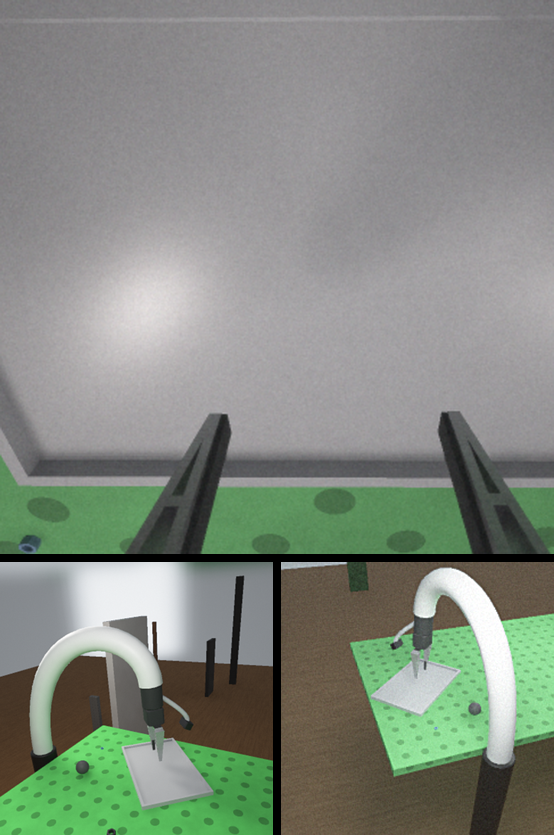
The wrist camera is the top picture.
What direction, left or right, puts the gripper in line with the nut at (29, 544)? Left
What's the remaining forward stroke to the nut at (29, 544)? About 1.6 inches
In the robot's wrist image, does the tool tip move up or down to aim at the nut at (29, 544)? Down
